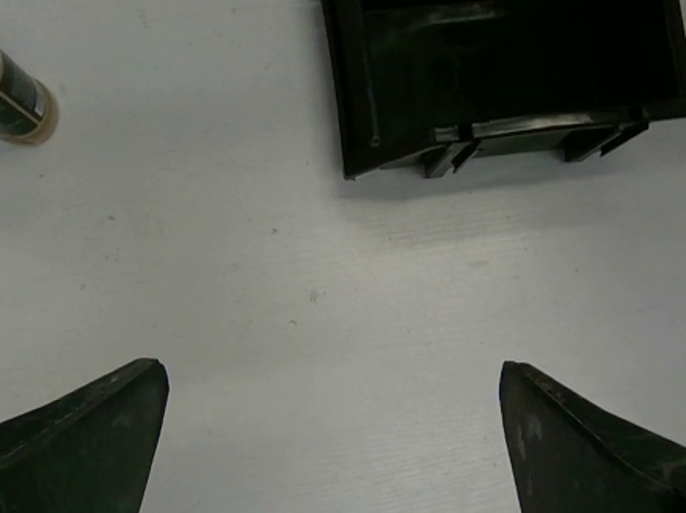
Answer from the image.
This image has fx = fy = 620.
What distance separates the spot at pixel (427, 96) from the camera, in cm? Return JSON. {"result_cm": 38.6}
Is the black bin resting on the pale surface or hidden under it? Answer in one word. On
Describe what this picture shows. A pale, speckled surface seen from above, with a black plastic bin at the top right, part of a dark green and tan cylindrical object at the left edge, and two dark gripper fingers at the bottom.
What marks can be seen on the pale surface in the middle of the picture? Small dark specks and faint scuffs
